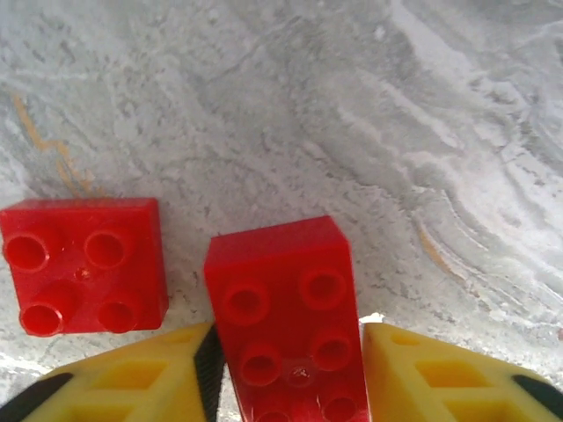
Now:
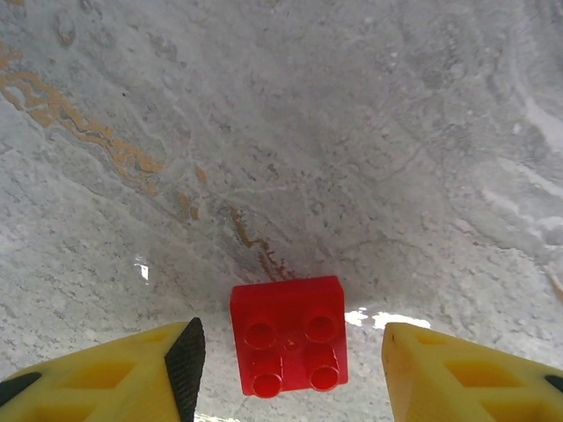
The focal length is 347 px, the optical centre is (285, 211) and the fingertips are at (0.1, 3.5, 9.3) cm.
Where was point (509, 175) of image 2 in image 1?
[370, 92]
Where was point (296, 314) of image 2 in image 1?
[84, 233]
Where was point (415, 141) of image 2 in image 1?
[252, 33]
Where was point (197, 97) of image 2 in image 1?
out of view
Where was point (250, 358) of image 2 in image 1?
[27, 286]
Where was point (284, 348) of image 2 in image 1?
[73, 276]
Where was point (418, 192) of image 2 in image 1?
[257, 102]
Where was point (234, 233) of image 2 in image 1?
[20, 130]
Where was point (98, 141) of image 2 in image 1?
out of view
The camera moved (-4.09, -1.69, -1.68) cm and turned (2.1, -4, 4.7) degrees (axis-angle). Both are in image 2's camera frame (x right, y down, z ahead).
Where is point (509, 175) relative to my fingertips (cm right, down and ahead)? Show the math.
Same point in image 1: (370, 92)
Lens distortion: small
Without the rotation = (370, 92) rotated by (-2.1, 4, -4.7) degrees = (385, 96)
Parallax in x = 385 − 509 = -124 px
Pixels from centre = 385 − 285 = 100 px
Depth = (focal length × move right − pixels from centre × move ahead) ÷ parallax = (347 × (-4.09) − 100 × (-1.68)) ÷ (-124) = (-1419.23 − (-168)) ÷ (-124) = -1251.23 ÷ (-124) = 10.1 cm
Right of the camera = (x − centre x) × depth ÷ focal length = (509 − 285) × 10.1 ÷ 347 = 6.5 cm
Down from the camera = (y − centre y) × depth ÷ focal length = (175 − 211) × 10.1 ÷ 347 = -1.0 cm
From the fingertips = (right, down, depth) − fingertips = (6.5, -1.0, 10.1) − (0.1, 3.5, 9.3) = (6.4, -4.5, 0.8) cm
Would the fingertips close on that exact spot? no
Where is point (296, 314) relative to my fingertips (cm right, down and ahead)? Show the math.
Same point in image 1: (84, 233)
Lens distortion: small
Without the rotation = (84, 233) rotated by (-2.1, 4, -4.7) degrees = (117, 260)
Parallax in x = 117 − 296 = -179 px
Pixels from centre = 117 − 285 = -168 px
Depth = (focal length × move right − pixels from centre × move ahead) ÷ parallax = (347 × (-4.09) − (-168) × (-1.68)) ÷ (-179) = (-1419.23 − 282.24) ÷ (-179) = -1701.47 ÷ (-179) = 9.5 cm
Right of the camera = (x − centre x) × depth ÷ focal length = (296 − 285) × 9.5 ÷ 347 = 0.3 cm
Down from the camera = (y − centre y) × depth ÷ focal length = (314 − 211) × 9.5 ÷ 347 = 2.8 cm
From the fingertips = (right, down, depth) − fingertips = (0.3, 2.8, 9.5) − (0.1, 3.5, 9.3) = (0.2, -0.7, 0.2) cm
Would the fingertips close on that exact spot? yes
